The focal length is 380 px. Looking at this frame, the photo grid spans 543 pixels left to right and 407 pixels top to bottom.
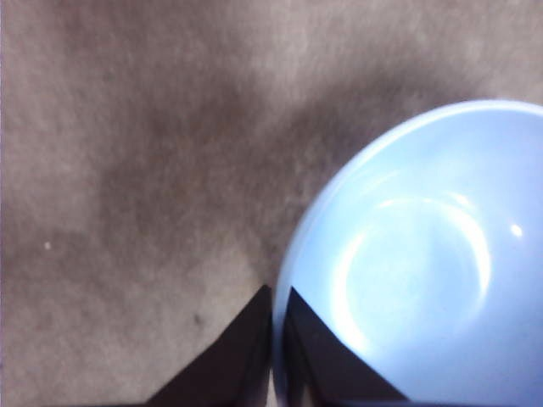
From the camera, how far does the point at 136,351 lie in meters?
0.154

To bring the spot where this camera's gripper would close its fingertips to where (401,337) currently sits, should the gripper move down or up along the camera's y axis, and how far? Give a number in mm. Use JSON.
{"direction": "down", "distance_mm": 27}

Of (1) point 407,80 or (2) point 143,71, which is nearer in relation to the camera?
(2) point 143,71

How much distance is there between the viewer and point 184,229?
0.519 ft

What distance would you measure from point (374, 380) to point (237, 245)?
0.321 feet

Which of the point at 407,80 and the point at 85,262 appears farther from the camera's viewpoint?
the point at 407,80

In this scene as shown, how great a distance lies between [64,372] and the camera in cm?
14.9

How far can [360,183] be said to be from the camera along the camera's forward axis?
14.9 centimetres

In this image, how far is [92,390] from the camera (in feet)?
0.493

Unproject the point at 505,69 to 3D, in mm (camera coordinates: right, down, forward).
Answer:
(110, -65, 188)

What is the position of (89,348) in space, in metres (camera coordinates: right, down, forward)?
(-0.073, 0.056, 0.151)

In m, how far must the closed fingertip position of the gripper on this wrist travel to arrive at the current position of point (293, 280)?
0.017

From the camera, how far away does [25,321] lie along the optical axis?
0.480ft

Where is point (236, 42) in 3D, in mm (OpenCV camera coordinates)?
(-18, -68, 163)

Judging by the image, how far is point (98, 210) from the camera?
0.499ft

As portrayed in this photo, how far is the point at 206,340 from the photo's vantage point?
0.522ft

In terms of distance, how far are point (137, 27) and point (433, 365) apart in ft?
0.600

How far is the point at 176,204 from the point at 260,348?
0.084 m

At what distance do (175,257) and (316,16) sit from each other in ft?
0.394

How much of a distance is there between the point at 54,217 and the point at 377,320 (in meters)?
0.135

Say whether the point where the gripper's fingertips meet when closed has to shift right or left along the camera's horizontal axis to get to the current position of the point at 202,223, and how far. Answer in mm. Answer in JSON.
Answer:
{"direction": "left", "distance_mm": 32}

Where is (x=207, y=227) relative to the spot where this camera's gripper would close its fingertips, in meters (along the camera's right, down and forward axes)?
(-0.030, -0.020, 0.037)

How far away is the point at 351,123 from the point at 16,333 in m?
0.159

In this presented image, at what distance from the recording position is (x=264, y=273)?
16.4 centimetres
